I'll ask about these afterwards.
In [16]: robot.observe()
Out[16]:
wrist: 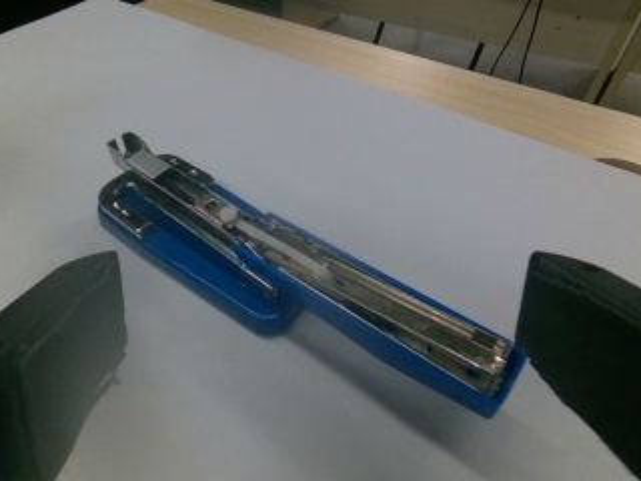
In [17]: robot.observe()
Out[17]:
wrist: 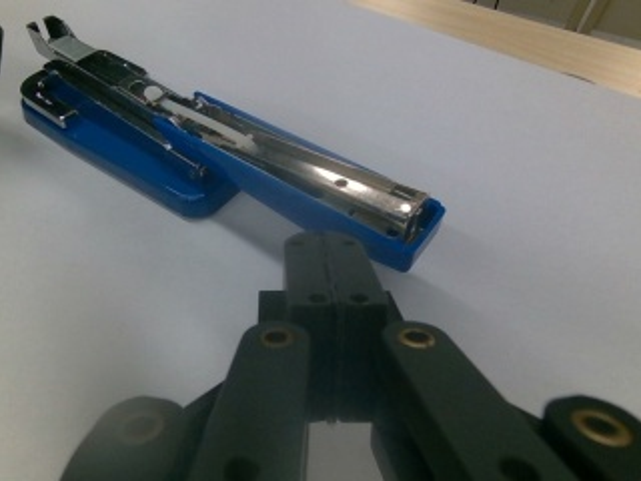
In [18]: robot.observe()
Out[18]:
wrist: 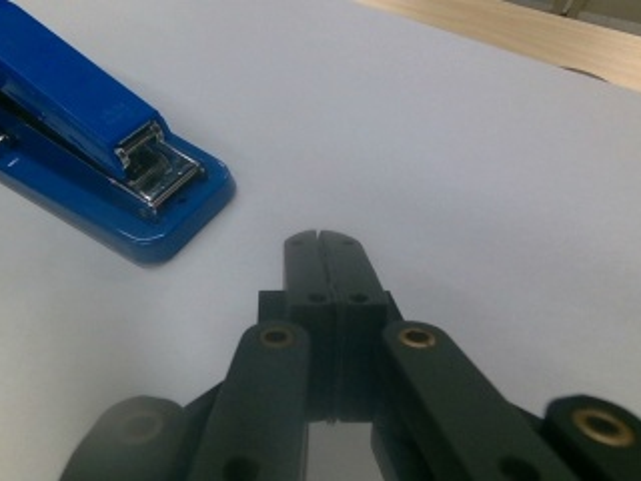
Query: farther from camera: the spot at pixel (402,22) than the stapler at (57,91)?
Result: yep
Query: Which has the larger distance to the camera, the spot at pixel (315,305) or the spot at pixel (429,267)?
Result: the spot at pixel (429,267)
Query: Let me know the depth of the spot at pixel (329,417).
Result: around 3.2 inches
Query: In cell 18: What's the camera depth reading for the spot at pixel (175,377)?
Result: around 4.9 inches
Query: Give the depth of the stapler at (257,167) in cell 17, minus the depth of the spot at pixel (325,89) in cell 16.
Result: -6.8 inches
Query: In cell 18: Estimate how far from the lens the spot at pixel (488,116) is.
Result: around 8.0 inches
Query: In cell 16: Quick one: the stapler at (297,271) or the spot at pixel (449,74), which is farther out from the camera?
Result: the spot at pixel (449,74)
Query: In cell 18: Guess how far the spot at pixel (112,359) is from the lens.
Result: around 5.0 inches
